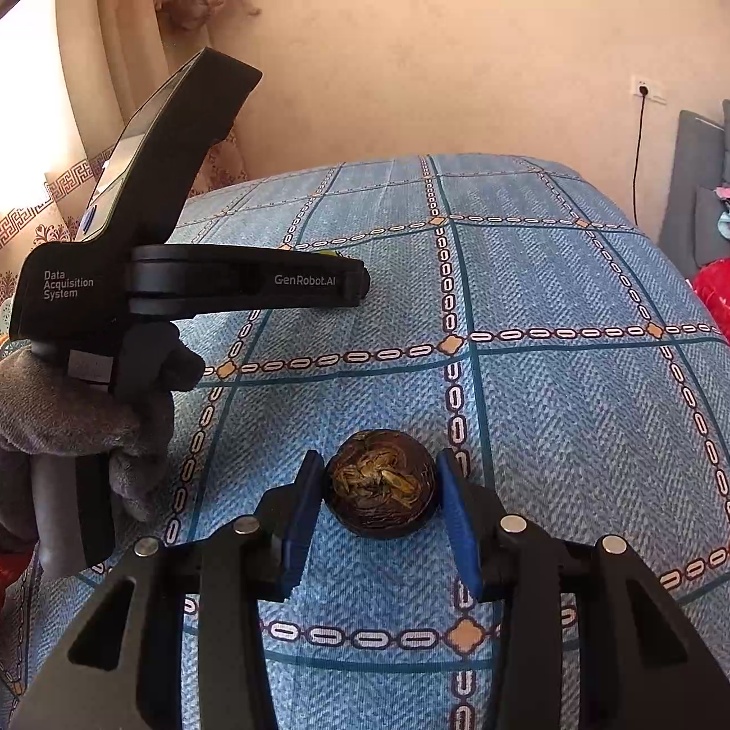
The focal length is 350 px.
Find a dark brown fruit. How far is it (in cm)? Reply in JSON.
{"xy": [381, 486], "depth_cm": 10.4}
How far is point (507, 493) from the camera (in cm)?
11.5
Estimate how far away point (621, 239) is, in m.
0.218
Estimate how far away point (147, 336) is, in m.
0.091
